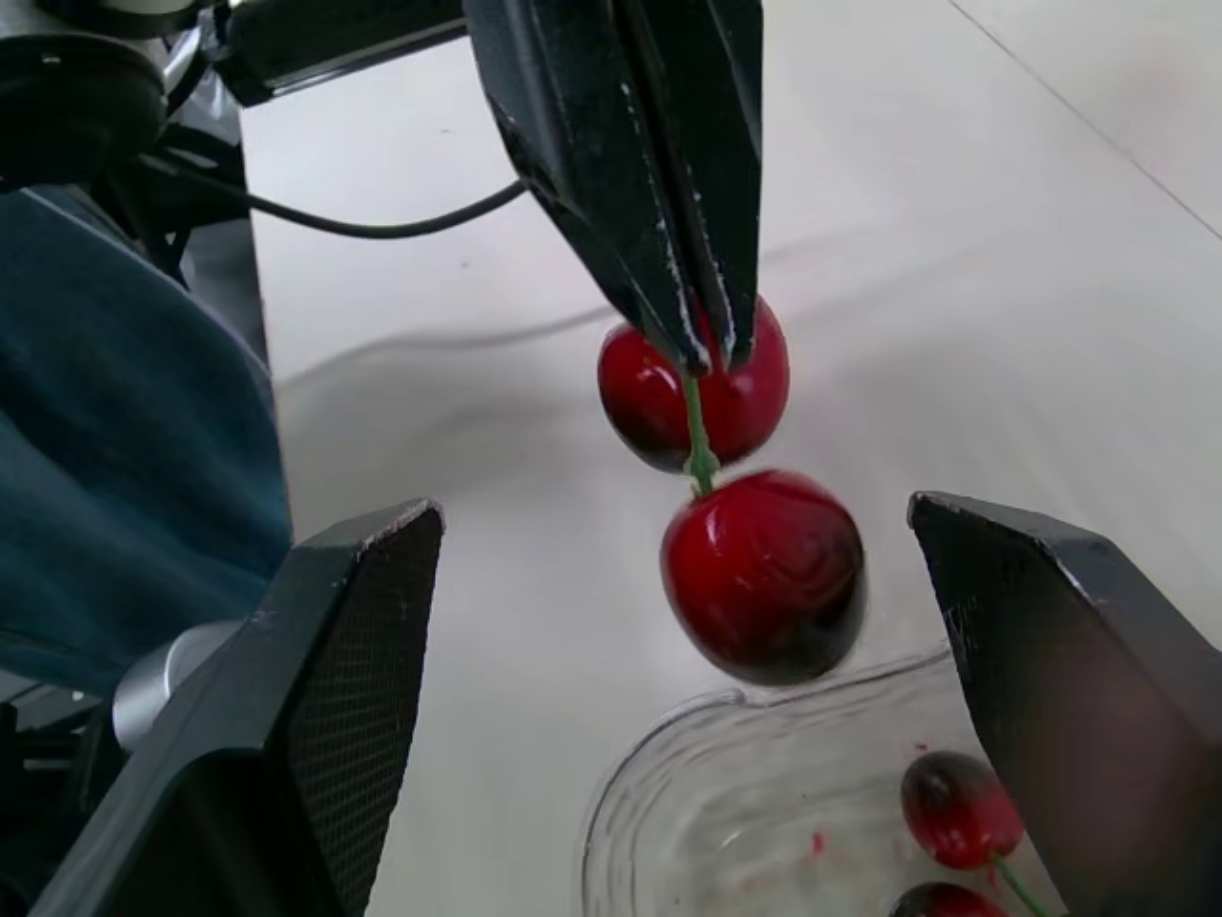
A grasp on the red cherry at (760, 554) requires a jaw opening of about 2.4 cm.
Between the green stem at (701, 463) and the red cherry at (760, 554), the one more in the foreground is the red cherry.
